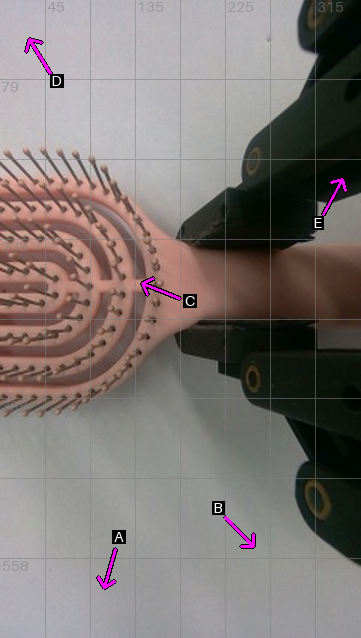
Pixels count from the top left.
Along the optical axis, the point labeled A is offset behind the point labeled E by 53 mm.
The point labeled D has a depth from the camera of 117 mm.
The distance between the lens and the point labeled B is 118 mm.
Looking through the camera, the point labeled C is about 80 mm away.
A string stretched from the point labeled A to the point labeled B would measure 57 mm.
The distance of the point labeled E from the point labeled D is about 125 mm.
